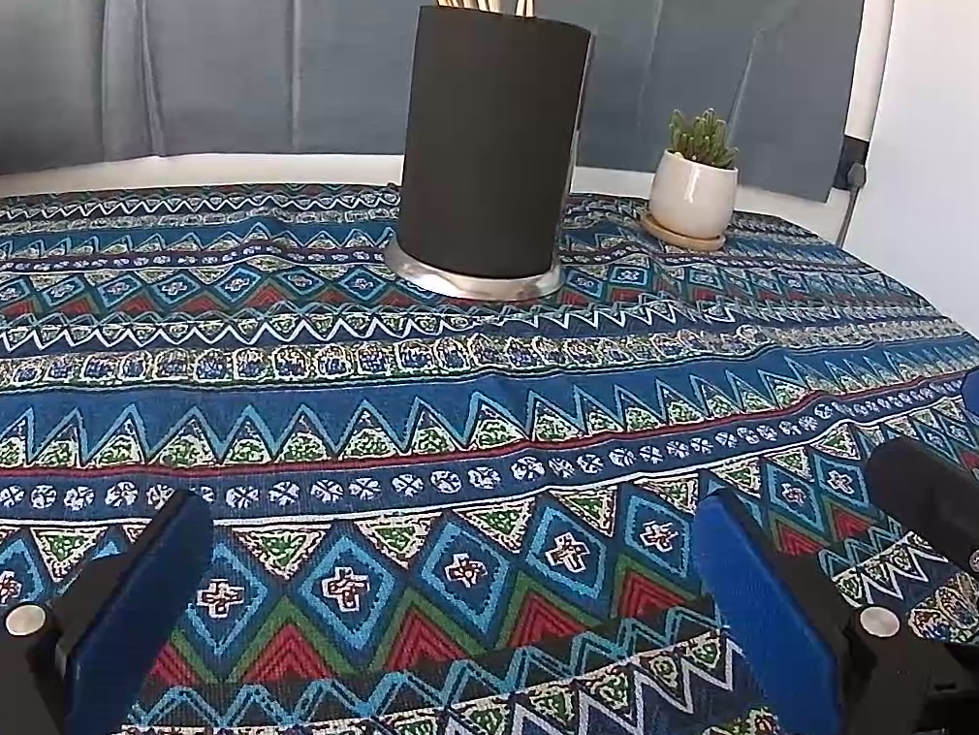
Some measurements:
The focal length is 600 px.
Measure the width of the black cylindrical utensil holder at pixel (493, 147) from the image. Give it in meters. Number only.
0.100
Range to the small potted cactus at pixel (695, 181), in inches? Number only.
18.7
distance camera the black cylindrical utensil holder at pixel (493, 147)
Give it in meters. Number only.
0.318
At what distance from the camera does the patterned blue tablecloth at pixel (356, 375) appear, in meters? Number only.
0.263
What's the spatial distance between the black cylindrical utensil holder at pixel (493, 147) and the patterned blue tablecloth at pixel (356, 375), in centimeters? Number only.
14.8
